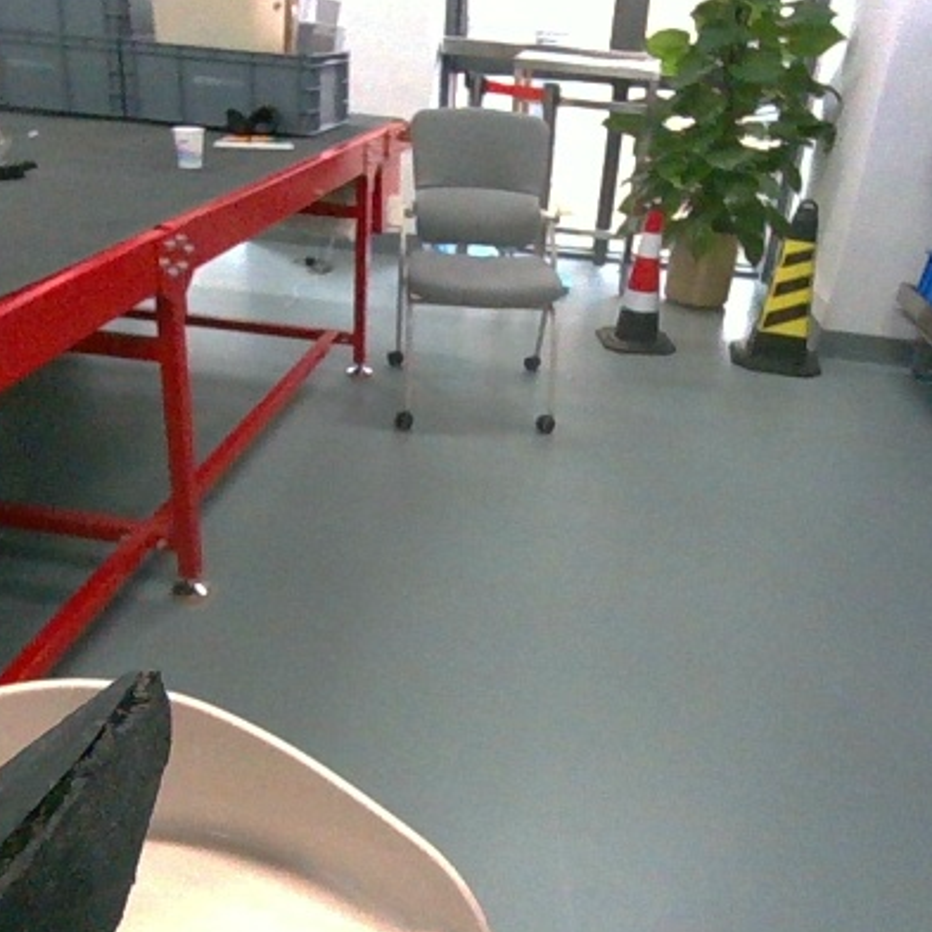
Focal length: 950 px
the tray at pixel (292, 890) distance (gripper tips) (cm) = 22.0
